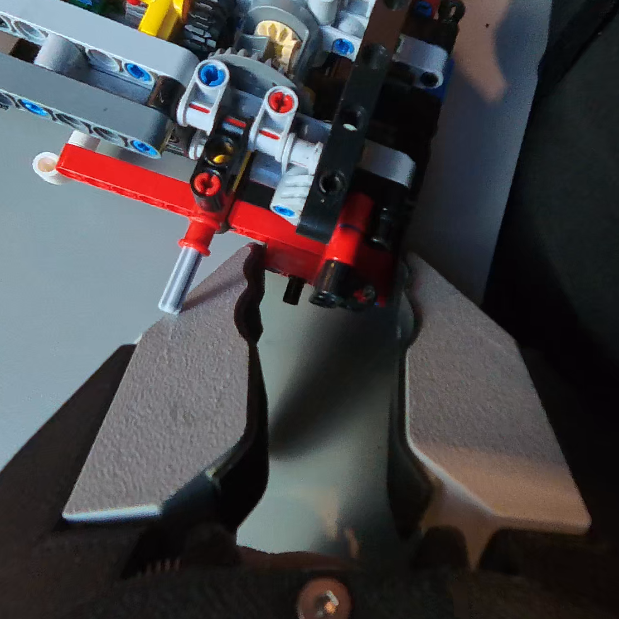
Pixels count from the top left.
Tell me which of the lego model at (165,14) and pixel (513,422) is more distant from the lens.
lego model at (165,14)
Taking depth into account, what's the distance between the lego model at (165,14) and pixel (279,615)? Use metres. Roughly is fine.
0.12
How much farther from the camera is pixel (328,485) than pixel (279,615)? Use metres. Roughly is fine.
0.09
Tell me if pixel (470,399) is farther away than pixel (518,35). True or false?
false
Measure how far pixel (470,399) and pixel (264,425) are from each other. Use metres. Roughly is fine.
0.04
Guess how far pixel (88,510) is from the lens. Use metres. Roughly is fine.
0.07
